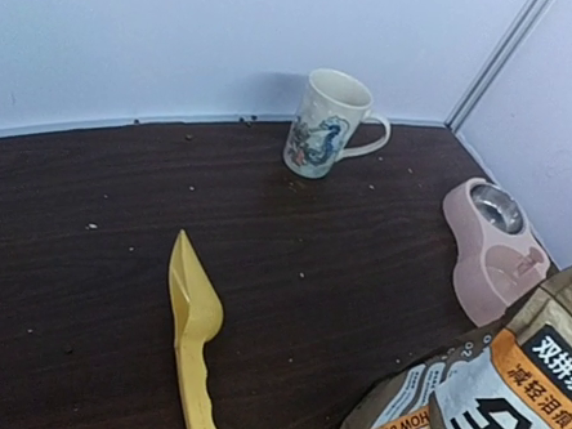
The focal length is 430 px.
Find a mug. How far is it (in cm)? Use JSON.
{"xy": [335, 104], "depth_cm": 52.6}
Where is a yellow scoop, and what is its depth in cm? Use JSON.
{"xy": [196, 302], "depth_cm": 36.8}
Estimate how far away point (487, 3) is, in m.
0.712
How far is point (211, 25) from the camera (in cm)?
52.0
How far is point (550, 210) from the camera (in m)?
0.822
